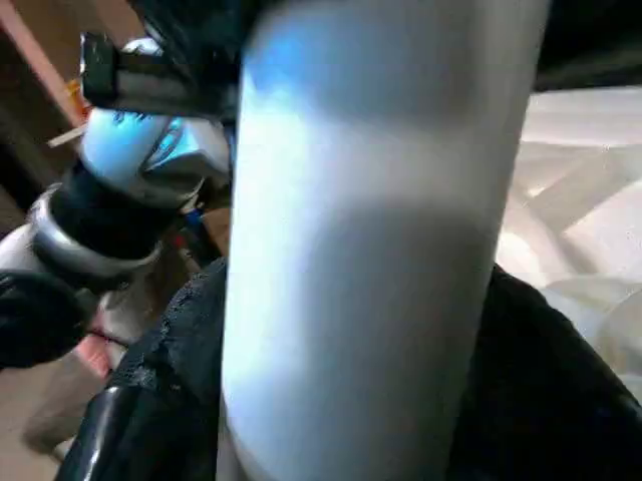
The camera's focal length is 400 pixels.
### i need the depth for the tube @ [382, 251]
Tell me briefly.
5.3 cm.

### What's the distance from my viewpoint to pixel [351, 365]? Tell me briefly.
Close to 5.7 cm.

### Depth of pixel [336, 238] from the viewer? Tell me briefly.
It's roughly 5.3 cm from the lens.

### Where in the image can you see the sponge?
I don't see a sponge.

